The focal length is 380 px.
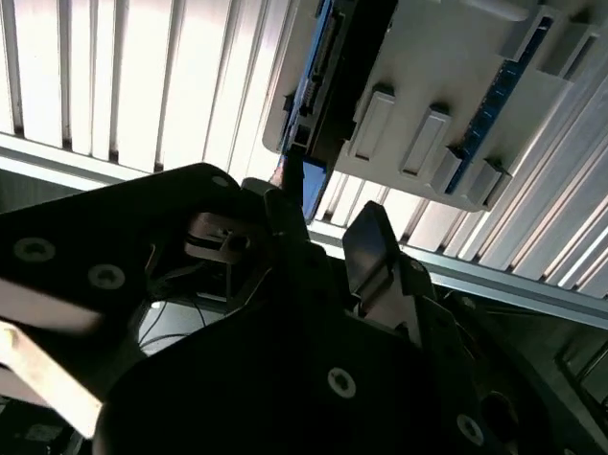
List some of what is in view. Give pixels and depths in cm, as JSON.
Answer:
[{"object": "disk", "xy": [327, 76], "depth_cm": 14.7}]

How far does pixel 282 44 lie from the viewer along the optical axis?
28.0 centimetres

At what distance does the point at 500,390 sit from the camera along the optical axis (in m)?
0.092

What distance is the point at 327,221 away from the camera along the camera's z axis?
36.1 cm

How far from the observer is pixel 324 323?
75mm

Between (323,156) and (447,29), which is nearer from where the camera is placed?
(323,156)

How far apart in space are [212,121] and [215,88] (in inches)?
1.05

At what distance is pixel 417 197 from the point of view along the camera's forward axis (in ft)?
1.122

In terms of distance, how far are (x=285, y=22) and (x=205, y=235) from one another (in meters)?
0.228

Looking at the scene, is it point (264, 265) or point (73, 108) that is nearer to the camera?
point (264, 265)

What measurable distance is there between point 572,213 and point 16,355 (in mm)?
414

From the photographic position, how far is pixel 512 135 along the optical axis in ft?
1.005

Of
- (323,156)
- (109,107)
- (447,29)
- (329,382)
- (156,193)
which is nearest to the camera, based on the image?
(329,382)

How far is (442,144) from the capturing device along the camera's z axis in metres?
0.310

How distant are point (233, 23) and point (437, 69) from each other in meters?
0.153

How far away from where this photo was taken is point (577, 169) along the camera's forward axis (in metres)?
0.326

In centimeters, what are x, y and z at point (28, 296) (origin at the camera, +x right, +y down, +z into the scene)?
(-4.5, 1.1, 6.0)

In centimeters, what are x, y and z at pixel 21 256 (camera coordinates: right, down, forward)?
(-4.8, 0.5, 6.4)
